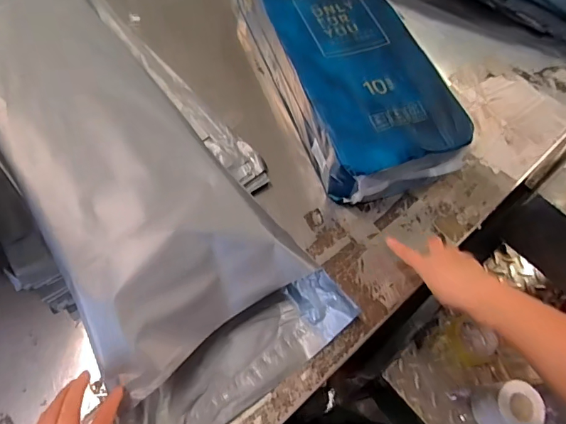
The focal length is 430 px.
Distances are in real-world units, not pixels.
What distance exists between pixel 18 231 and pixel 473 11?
3.226ft

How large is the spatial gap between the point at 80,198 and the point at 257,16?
18.64 inches

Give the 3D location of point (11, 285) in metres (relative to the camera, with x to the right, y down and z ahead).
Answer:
(-0.381, 0.103, 0.597)

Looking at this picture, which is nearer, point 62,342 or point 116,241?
point 116,241

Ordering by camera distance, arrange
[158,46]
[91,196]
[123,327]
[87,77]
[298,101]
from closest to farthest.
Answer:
[123,327]
[91,196]
[87,77]
[298,101]
[158,46]

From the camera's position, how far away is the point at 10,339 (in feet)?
1.879

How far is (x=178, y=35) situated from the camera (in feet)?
2.773

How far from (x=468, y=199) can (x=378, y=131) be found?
211 millimetres

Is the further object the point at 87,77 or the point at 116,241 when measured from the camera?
the point at 87,77

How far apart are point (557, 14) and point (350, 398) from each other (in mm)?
1028

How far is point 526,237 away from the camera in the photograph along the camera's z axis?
73.1cm

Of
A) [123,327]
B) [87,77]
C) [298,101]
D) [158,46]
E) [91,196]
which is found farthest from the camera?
[158,46]

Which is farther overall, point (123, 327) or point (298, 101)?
point (298, 101)

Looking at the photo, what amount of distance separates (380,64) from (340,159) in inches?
7.48

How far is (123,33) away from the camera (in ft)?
2.590

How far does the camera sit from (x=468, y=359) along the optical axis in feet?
2.931

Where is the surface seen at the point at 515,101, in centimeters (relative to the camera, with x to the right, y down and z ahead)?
(43.5, -20.9, 80.8)

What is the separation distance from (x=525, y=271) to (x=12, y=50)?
3.558 feet

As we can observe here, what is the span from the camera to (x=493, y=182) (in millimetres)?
733

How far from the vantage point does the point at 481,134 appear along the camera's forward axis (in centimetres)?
76.9

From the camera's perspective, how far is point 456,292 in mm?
513

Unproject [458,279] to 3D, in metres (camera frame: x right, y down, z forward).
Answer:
(0.208, 0.079, 0.522)

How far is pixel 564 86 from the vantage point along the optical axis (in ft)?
2.713
